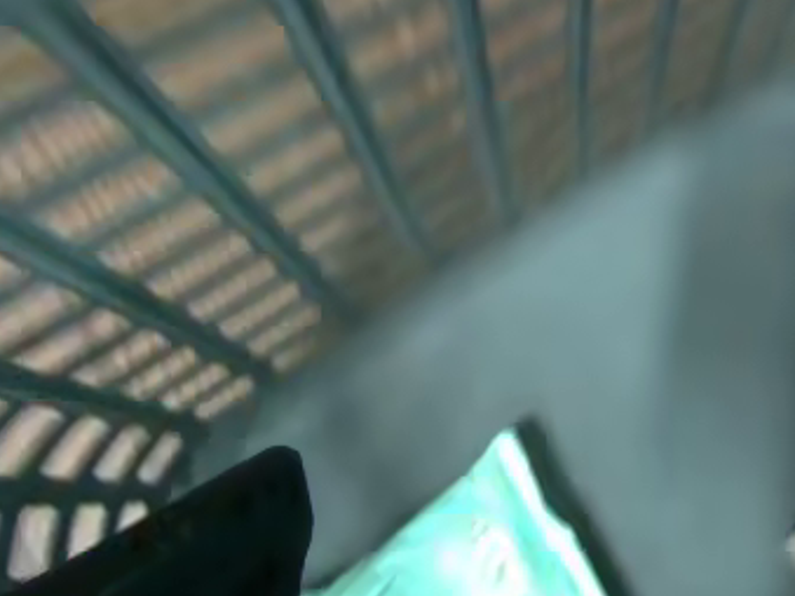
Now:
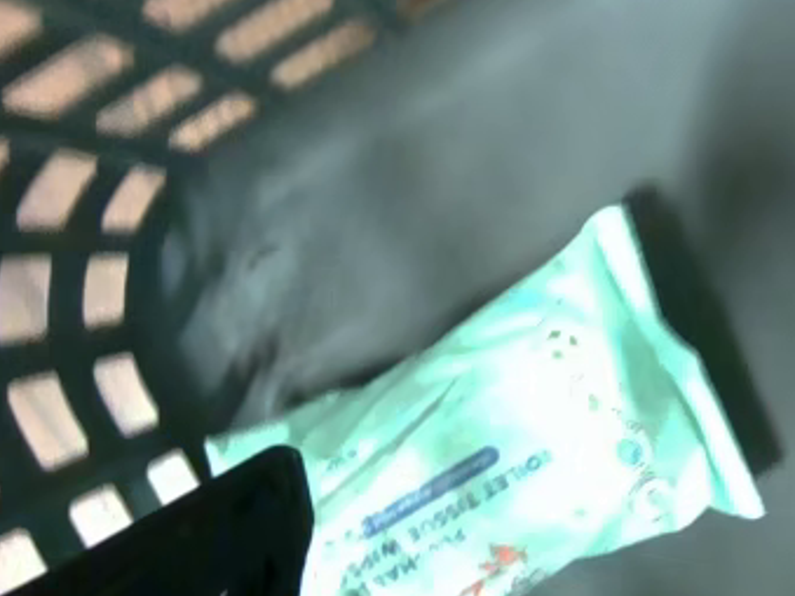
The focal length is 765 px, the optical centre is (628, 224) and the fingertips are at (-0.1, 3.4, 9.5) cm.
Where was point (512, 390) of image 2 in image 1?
[442, 570]
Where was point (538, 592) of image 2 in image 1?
out of view
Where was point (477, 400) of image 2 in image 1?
[417, 580]
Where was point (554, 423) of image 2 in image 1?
[473, 592]
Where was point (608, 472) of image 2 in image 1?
out of view
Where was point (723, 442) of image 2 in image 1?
out of view
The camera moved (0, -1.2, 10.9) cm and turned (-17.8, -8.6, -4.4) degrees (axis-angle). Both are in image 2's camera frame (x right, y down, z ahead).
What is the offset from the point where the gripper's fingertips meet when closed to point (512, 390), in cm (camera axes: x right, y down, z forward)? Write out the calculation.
Same point in image 1: (442, 570)
Lens distortion: small
Corrected for the turn = (442, 570) rotated by (17.8, 8.6, 4.4) degrees = (556, 297)
Shift in y = 297 − 390 = -93 px
Pixels from centre = 297 − 224 = 73 px
Depth = (focal length × move down − pixels from centre × move ahead) ÷ shift = (765 × (-1.2) − 73 × 10.9) ÷ (-93) = (-918 − 795.7) ÷ (-93) = -1713.7 ÷ (-93) = 18.4 cm
Right of the camera = (x − centre x) × depth ÷ focal length = (512 − 628) × 18.4 ÷ 765 = -2.8 cm
Down from the camera = (y − centre y) × depth ÷ focal length = (390 − 224) × 18.4 ÷ 765 = 4.0 cm
Offset = (right, down, depth) − fingertips = (-2.8, 4.0, 18.4) − (-0.1, 3.4, 9.5) = (-2.7, 0.6, 8.9) cm
Between the fingers? no
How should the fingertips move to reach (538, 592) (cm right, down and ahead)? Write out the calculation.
Same point in image 1: out of view, so can't triangulate
Depth by eye ≈ 21.6 cm
Right of the camera = (x − centre x) × depth ÷ focal length = (538 − 628) × 21.6 ÷ 765 = -2.5 cm
Down from the camera = (y − centre y) × depth ÷ focal length = (592 − 224) × 21.6 ÷ 765 = 10.4 cm
Offset = (right, down, depth) − fingertips = (-2.5, 10.4, 21.6) − (-0.1, 3.4, 9.5) = (-2.4, 7.0, 12.1) cm
Between the fingers? no
